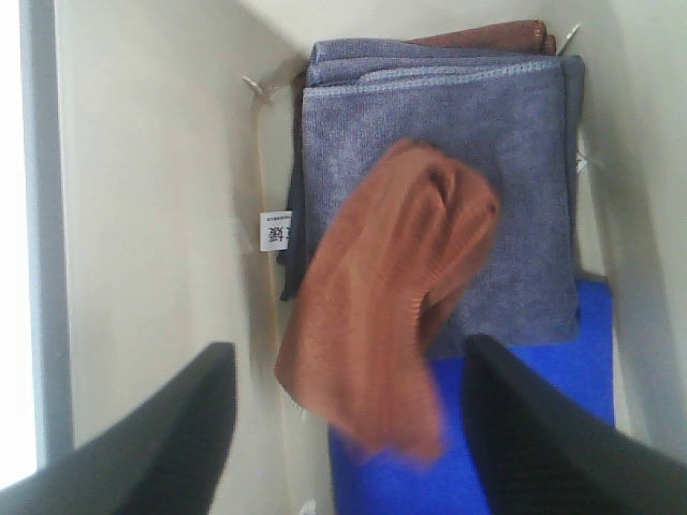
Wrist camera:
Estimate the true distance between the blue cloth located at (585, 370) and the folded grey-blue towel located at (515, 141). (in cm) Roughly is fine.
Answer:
14
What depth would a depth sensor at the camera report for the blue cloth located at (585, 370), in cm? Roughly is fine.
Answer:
31
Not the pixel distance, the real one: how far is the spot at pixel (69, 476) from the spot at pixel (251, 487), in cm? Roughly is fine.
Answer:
30
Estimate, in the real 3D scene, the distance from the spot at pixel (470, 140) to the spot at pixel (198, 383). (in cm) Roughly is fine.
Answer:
25
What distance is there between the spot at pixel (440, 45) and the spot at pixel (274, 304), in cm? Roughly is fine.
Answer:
20
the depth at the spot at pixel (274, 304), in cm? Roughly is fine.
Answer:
37
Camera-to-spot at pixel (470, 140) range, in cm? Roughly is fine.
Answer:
31
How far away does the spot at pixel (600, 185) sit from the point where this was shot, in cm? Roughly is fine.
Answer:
33
